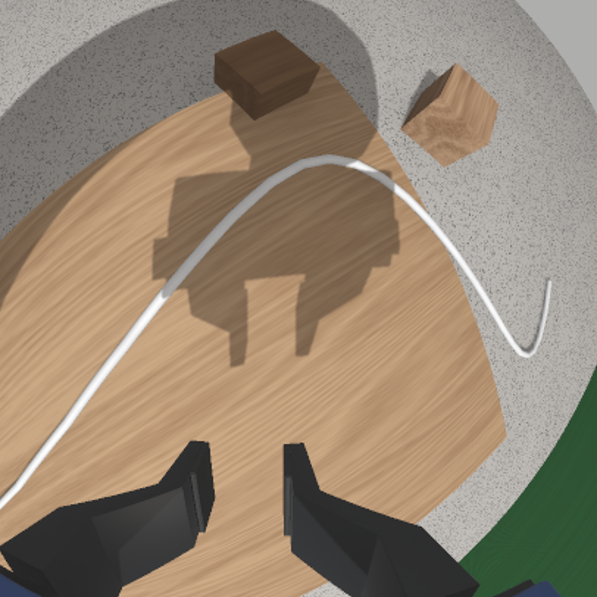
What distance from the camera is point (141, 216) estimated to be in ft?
0.430

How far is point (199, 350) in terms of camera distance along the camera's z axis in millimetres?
137

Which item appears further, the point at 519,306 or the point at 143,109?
the point at 519,306

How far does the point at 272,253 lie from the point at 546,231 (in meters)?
0.256

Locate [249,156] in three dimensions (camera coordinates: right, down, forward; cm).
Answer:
(-2.4, -7.5, 14.5)

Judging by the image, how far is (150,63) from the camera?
13.0 centimetres

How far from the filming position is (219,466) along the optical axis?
138 mm

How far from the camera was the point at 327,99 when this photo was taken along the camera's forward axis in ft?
0.516

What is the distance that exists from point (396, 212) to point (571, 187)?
0.933 ft

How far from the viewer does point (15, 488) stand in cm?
9.8

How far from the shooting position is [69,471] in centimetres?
11.5

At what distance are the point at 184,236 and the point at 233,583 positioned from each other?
0.736ft

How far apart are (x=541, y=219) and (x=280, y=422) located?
280mm

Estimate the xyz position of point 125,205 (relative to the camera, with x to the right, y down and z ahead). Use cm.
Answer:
(-8.4, -4.9, 12.9)

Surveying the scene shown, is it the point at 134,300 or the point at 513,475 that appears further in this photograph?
the point at 513,475

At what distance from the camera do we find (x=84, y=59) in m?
0.118

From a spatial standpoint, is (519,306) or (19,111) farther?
(519,306)

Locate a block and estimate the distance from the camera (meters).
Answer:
(263,72), 0.122 meters
